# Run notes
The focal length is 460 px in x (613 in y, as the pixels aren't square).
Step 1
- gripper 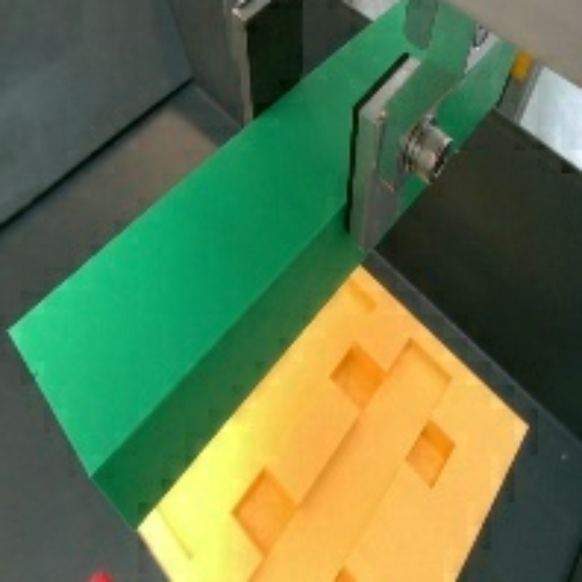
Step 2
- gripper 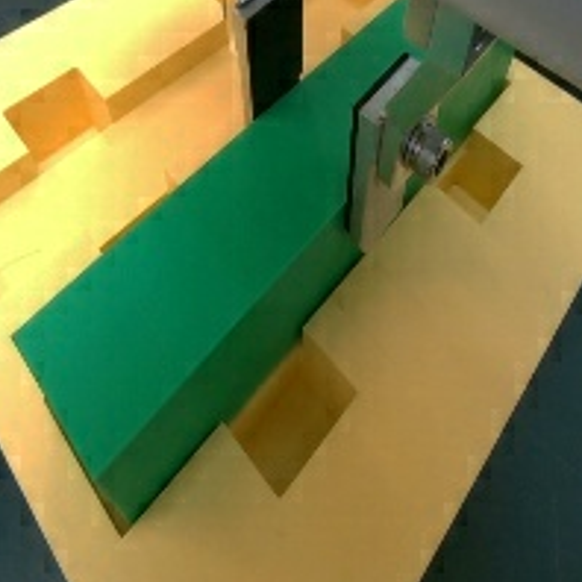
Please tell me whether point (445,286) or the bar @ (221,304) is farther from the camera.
The farther one is point (445,286).
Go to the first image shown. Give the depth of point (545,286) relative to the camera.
Roughly 35.7cm from the viewpoint.
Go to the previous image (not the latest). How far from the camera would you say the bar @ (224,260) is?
The depth is 11.8cm.
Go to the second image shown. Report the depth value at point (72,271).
Around 15.0cm.
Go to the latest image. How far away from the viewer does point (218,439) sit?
12.8cm, roughly.
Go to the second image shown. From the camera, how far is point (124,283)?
Roughly 11.4cm from the viewpoint.
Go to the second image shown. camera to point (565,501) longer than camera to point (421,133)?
yes
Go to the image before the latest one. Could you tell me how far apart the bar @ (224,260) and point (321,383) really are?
Around 24.3cm.
